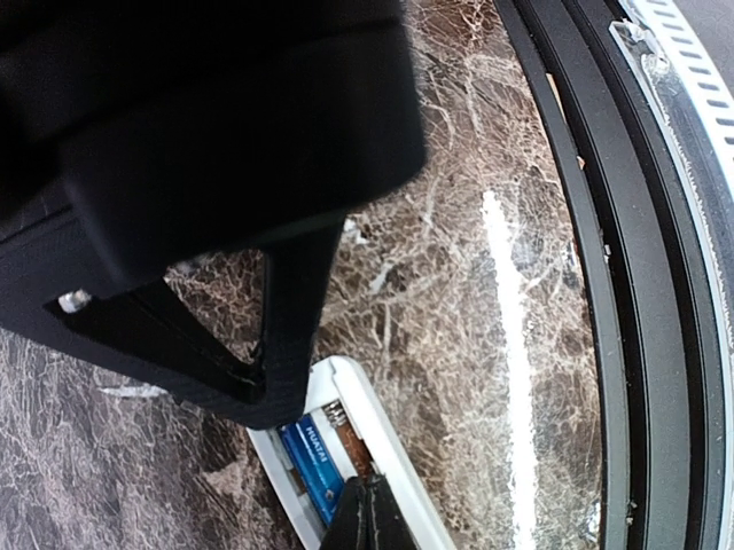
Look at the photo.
(1) Please report the distance between the lens and the spot at (602, 466). No need to be exact.
Solution: Roughly 10cm.
(2) Distance from camera to the spot at (43, 418): does it exceed 7cm?
Solution: Yes.
(3) How far is the spot at (657, 108) from the spot at (490, 268)? No need to be exact.
Solution: Roughly 11cm.
(4) I'm trying to tell which is farther from the camera, the spot at (490, 268) or the spot at (302, 445).
Solution: The spot at (490, 268).
(5) Range to the spot at (606, 115)? No need to be exact.
Solution: Roughly 13cm.
(6) distance camera the spot at (657, 108)
No need to be exact.
Solution: Roughly 13cm.
(7) Say the depth of the spot at (656, 65). No need to be exact.
Solution: Roughly 13cm.
(8) Between the spot at (606, 115) and the spot at (43, 418), what's the distance? No need to be exact.
Solution: Roughly 27cm.
